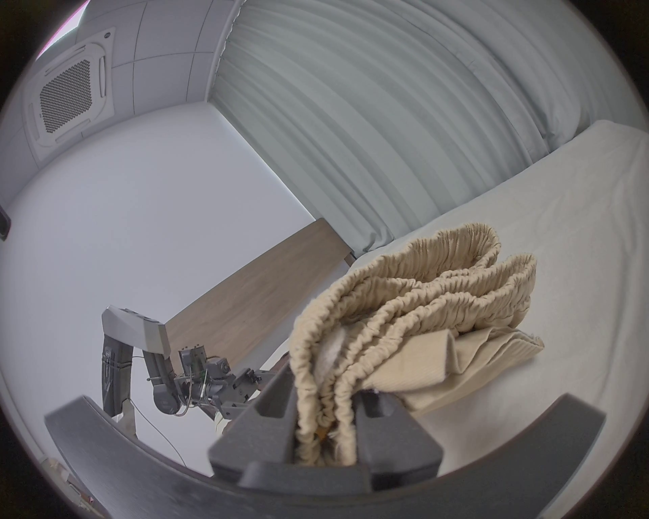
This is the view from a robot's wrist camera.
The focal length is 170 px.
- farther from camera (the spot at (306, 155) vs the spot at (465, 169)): The spot at (306, 155).
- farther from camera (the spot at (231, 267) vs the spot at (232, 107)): The spot at (232, 107).
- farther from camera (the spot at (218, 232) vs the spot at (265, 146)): The spot at (265, 146).
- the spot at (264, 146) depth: 134 cm.
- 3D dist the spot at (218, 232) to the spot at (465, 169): 152 cm.
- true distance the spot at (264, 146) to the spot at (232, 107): 64 cm.
